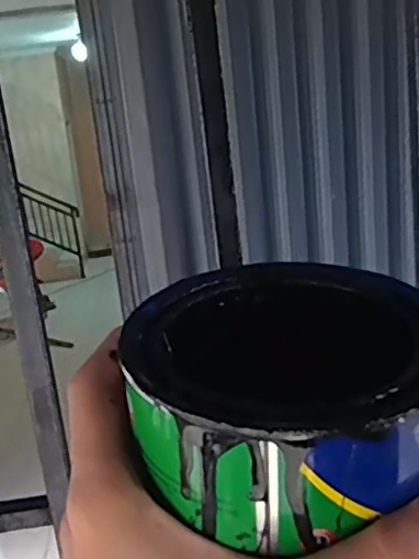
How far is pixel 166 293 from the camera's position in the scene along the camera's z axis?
0.754 ft

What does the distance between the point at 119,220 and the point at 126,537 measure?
174.8 centimetres

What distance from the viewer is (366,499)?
0.176 metres

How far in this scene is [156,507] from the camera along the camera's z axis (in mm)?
187

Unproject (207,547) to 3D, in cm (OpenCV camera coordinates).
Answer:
(-0.1, 7.2, 18.1)

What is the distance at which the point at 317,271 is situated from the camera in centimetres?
24.3

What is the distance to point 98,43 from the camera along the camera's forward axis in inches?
66.55

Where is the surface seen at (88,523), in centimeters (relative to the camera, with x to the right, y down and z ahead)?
(-3.4, 6.8, 18.5)

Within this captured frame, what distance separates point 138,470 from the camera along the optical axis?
19.3 centimetres

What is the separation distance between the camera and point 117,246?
76.09 inches

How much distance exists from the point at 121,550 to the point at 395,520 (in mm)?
73

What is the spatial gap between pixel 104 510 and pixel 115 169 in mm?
1698

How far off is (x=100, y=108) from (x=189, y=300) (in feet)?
5.321

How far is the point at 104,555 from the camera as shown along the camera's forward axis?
183 mm

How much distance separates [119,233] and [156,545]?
1.764 m

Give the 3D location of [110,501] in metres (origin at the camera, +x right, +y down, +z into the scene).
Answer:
(-0.028, 0.062, 0.186)
